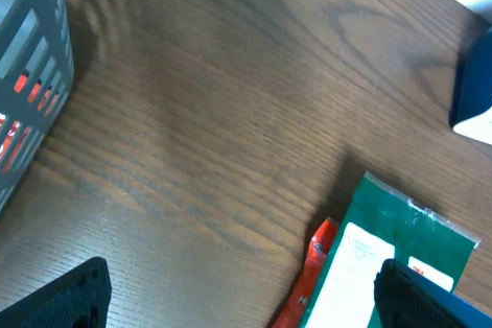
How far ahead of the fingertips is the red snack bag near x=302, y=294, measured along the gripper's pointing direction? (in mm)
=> 138 mm
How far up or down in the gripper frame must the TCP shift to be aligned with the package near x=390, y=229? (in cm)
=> Down 11.1 cm
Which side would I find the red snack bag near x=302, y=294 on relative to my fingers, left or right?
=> Right
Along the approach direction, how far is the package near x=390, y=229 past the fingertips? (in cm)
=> 16.4 cm
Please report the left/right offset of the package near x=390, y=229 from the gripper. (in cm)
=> Right 12.9 cm
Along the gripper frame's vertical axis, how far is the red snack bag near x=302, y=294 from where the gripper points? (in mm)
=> Down 160 mm
